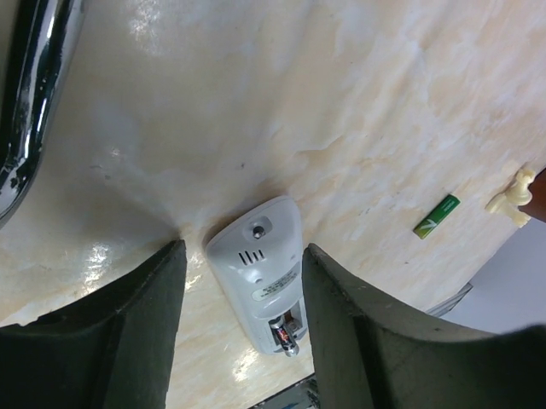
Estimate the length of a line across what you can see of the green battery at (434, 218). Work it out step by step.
Actual size ≈ 4.2 cm
Opposite edges: (417, 235), (455, 198)
Size in pixels = sqrt((455 - 417)^2 + (235 - 198)^2) = 53 px
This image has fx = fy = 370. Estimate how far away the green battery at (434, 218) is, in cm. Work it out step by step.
Distance from the camera = focal length * actual size / size in pixels = 370 * 4.2 / 53 = 29.3 cm
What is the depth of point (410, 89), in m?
0.173
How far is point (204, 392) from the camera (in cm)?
27.8
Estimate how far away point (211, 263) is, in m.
0.163
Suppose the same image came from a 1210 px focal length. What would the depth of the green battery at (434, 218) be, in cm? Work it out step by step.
Distance from the camera = focal length * actual size / size in pixels = 1210 * 4.2 / 53 = 95.9 cm
